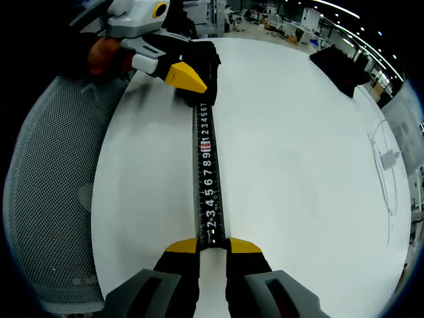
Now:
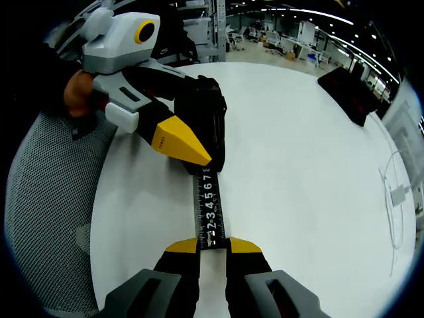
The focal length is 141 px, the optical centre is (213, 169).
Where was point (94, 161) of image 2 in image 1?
[104, 114]
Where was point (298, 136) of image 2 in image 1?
[284, 91]
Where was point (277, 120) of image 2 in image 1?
[266, 79]
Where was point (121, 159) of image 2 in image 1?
[130, 108]
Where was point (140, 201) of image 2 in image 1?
[148, 133]
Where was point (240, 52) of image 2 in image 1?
[240, 32]
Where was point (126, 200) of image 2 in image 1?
[134, 135]
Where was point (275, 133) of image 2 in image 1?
[264, 87]
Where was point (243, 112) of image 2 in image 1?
[237, 72]
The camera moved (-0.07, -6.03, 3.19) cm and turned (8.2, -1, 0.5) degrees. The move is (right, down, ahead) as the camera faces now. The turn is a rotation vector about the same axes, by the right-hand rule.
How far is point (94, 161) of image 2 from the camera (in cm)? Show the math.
Match in image 1: (104, 114)
Lens distortion: too large to triangulate
Depth by eye ≈ 17.6 cm
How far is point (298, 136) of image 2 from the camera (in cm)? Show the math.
Match in image 1: (284, 91)
Lens distortion: too large to triangulate
Depth by eye ≈ 18.5 cm
